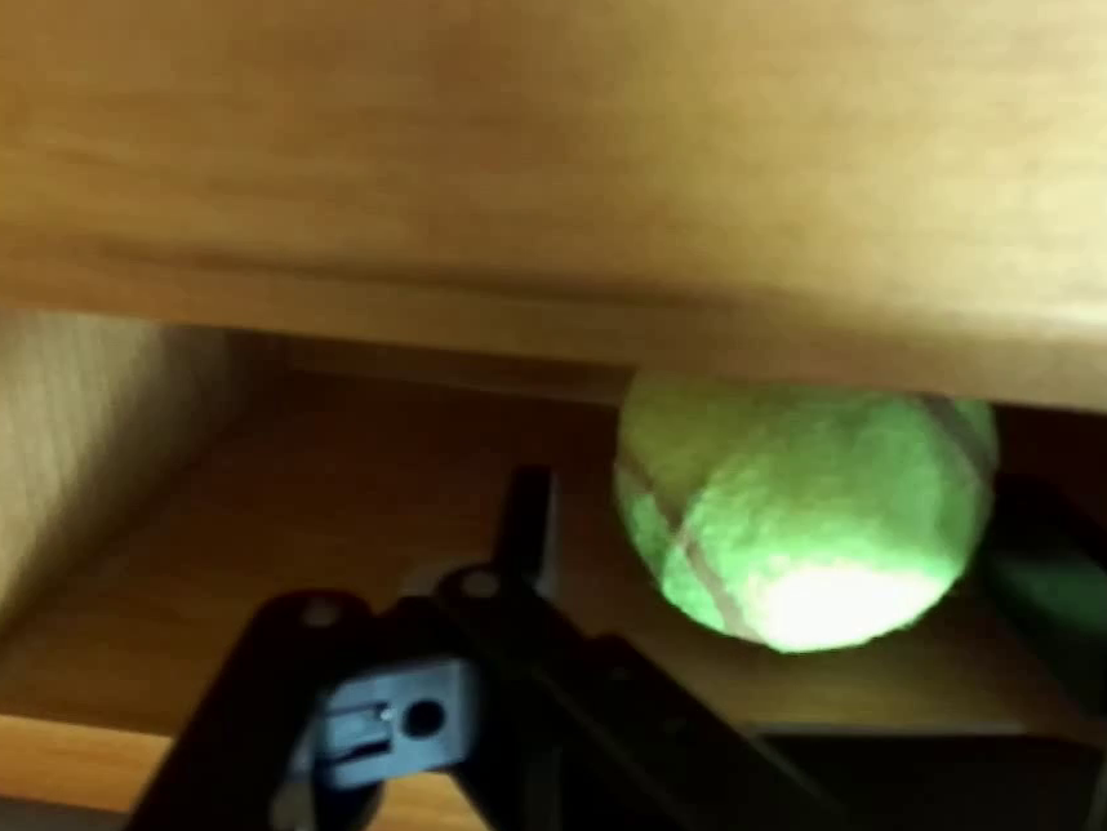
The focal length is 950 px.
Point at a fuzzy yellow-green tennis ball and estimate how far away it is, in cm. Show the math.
Location: (810, 506)
Opposite edges: (616, 504), (981, 534)
Size in pixels = √((981 − 616)² + (534 − 504)²) = 366 px
Actual size ≈ 6.1 cm
Depth = focal length × actual size ÷ size in pixels = 950 × 6.1 ÷ 366 = 15.8 cm
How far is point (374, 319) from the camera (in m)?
0.114
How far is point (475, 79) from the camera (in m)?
0.093
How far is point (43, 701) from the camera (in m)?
0.158
